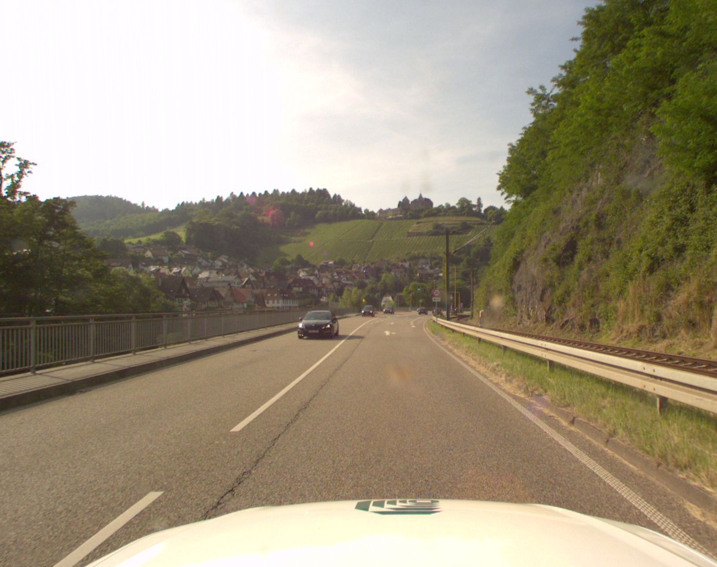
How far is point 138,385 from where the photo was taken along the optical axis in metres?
11.2

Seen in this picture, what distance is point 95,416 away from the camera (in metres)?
7.93

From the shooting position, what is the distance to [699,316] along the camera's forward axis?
18324mm

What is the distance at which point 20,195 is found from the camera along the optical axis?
178ft

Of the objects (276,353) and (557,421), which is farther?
(276,353)

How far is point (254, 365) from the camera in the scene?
14.6m

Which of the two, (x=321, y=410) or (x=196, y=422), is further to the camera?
(x=321, y=410)

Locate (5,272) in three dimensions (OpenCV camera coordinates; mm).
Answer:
(-32358, -893, 49711)

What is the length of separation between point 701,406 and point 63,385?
1061cm

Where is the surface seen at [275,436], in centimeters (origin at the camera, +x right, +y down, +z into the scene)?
(-99, 186, 632)

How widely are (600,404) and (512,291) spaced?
137 feet

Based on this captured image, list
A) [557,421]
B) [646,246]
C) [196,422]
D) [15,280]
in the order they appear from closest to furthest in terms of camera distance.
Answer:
1. [557,421]
2. [196,422]
3. [646,246]
4. [15,280]

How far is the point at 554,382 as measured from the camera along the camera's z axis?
7579mm

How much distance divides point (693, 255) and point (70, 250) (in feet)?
217

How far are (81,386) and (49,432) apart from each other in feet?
13.4

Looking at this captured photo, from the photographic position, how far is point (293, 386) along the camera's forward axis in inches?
409

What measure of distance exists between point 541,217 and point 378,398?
3612cm

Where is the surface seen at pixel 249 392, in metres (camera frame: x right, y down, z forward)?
(-2.01, 2.04, 9.73)

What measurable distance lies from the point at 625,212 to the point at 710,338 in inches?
425

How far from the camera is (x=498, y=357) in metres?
12.1

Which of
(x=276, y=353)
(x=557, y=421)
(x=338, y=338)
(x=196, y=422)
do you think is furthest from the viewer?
(x=338, y=338)

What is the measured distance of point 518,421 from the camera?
6654 mm

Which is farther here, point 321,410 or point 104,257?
point 104,257
